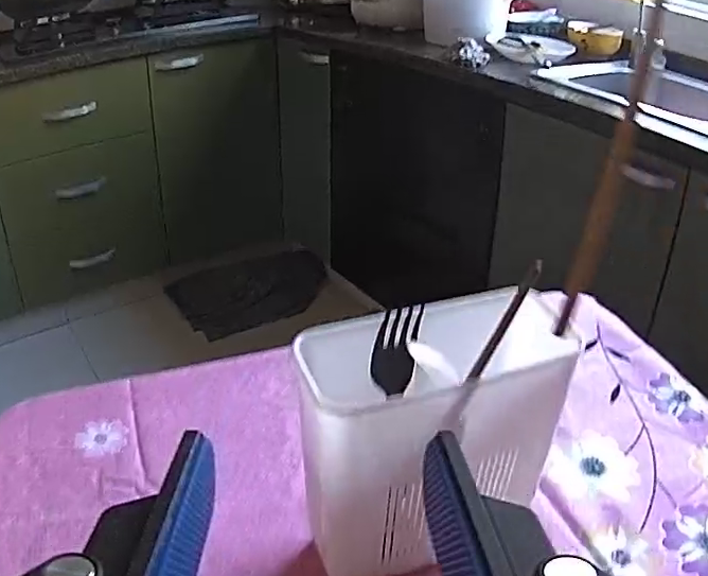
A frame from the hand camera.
Question: Find the depth of the spot at pixel (410, 62). Measure in metres.
Answer: 1.37 m

Question: 0.7 m: is the spot at pixel (319, 71) farther than that from the camera? Answer yes or no.
Answer: yes

Question: I want to know how far the spot at pixel (352, 209) is from the camera. Measure in metres.
Answer: 1.77 m

Question: Measure how far the spot at pixel (30, 274) and the spot at pixel (319, 71) are from each other. Measure in metres.
Answer: 0.99 m

Question: For this photo, is the spot at pixel (30, 274) or the spot at pixel (616, 298) closer to the camera?
Answer: the spot at pixel (616, 298)

Question: What's the z-distance of the spot at pixel (431, 291) from the camera? Measure in metres.
Answer: 1.59 m

Question: What's the depth of the spot at pixel (63, 337) in this frame? Measure in metres.
Answer: 1.78 m

